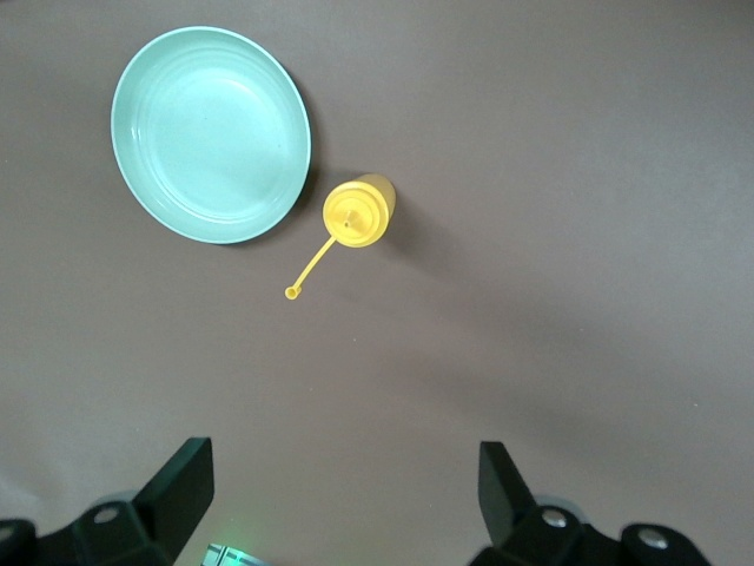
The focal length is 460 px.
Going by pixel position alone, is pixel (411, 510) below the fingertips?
yes
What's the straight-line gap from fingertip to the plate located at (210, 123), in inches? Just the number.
15.5
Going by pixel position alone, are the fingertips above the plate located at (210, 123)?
no
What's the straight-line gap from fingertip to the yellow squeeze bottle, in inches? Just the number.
7.6
